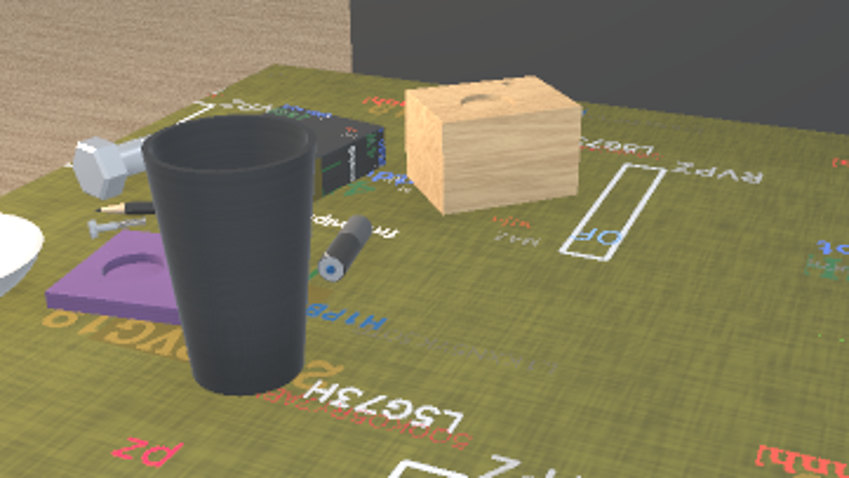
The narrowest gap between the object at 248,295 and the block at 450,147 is 14.8 centimeters.
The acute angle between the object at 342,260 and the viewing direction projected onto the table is 13°.
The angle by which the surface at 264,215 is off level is 84°.
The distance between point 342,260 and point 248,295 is 11.2 centimeters.
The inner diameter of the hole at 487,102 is 3.1 centimeters.
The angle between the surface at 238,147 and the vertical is 6°.
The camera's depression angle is 25°.
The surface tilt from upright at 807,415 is 90°.
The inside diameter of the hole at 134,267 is 3.0 centimeters.
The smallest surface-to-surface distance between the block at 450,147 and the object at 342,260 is 5.0 centimeters.
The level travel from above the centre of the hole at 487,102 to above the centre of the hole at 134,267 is 21.0 centimeters.
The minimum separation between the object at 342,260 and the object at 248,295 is 5.5 centimeters.
